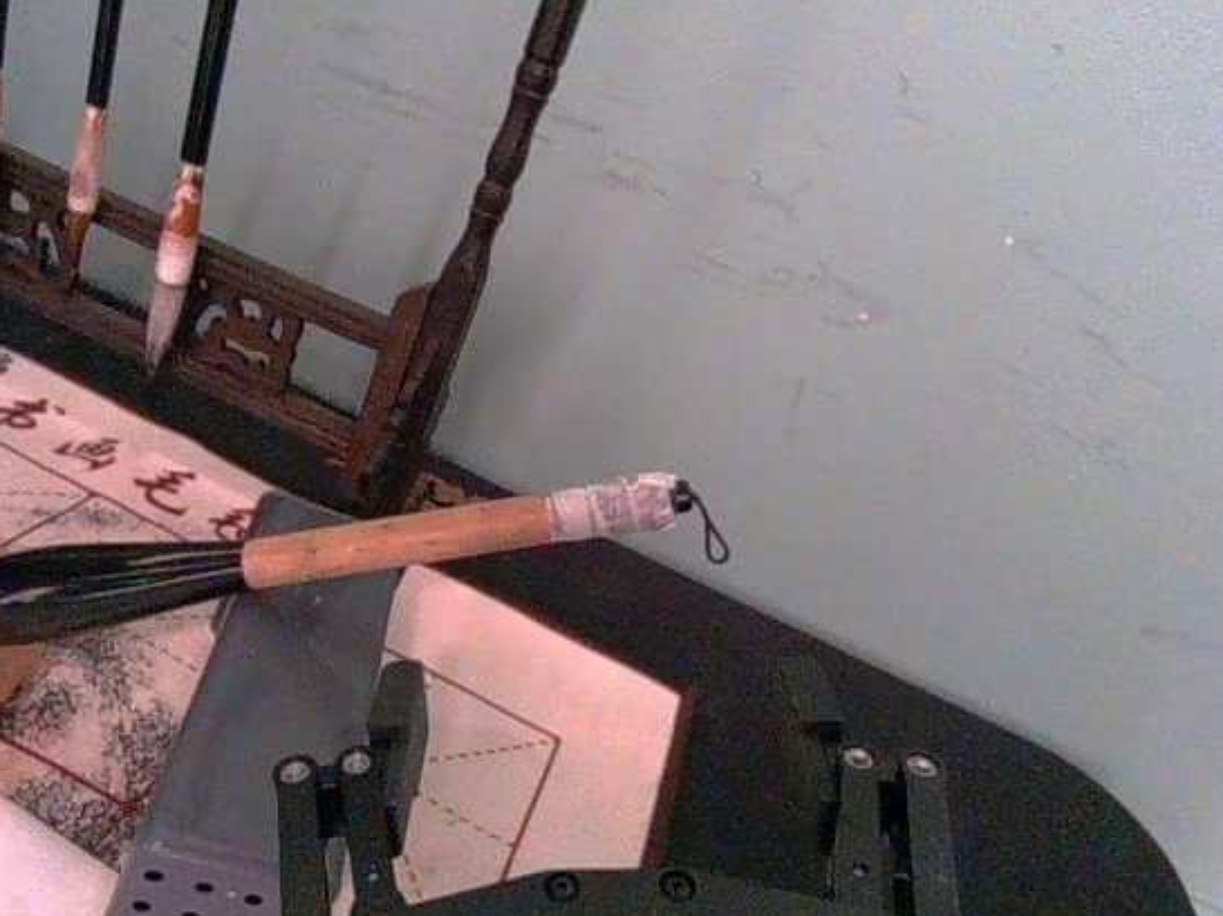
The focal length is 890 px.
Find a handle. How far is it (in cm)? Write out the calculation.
Location: (619, 507)
Opposite edges: (243, 563), (671, 498)
Size in the image = sqrt((671 - 243)**2 + (563 - 498)**2) = 433 px
Physical size ~ 11.2 cm
Distance = focal length * physical size / size in the image = 890 * 11.2 / 433 = 23.0 cm
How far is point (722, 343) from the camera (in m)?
0.406
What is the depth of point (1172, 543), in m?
0.381
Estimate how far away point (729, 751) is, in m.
0.345
